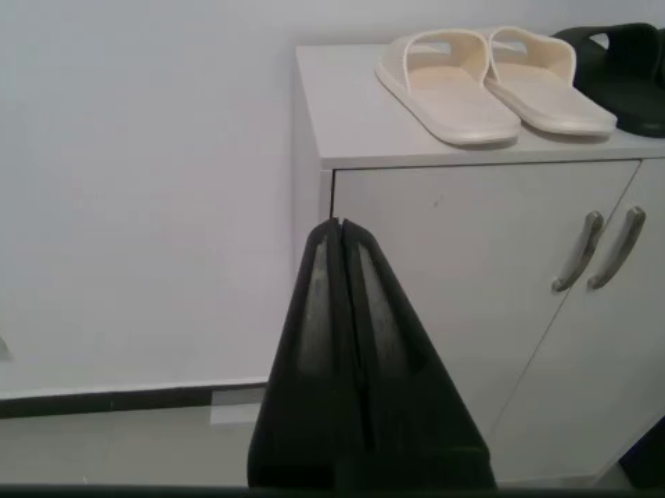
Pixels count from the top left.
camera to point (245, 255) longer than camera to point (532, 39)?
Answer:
yes
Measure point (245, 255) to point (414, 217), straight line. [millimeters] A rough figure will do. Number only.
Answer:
371
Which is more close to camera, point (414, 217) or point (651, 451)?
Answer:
point (414, 217)
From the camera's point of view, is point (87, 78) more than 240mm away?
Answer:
yes
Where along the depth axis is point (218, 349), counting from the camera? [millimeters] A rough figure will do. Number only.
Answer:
772
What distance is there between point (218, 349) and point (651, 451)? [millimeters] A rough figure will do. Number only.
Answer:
745
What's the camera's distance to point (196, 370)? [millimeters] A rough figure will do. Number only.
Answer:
799
